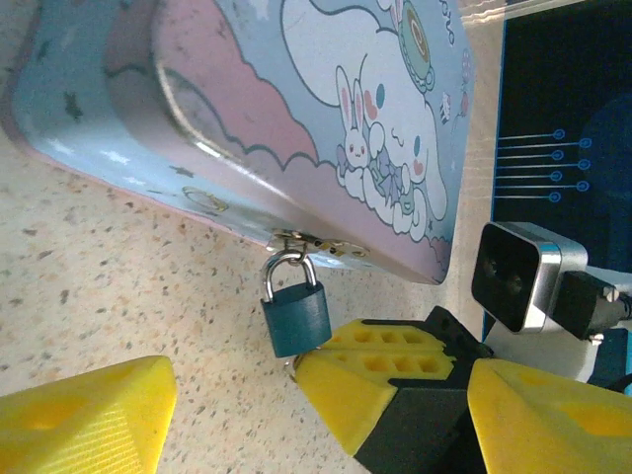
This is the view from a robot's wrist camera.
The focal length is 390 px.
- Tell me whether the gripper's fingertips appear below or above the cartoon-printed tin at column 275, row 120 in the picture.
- below
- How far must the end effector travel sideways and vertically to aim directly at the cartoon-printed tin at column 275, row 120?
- 1.1 cm left / 5.7 cm up
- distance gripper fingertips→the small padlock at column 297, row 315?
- 5.2 cm
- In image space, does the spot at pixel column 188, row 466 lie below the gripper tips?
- yes
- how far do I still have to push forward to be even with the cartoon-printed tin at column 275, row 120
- 2.1 cm
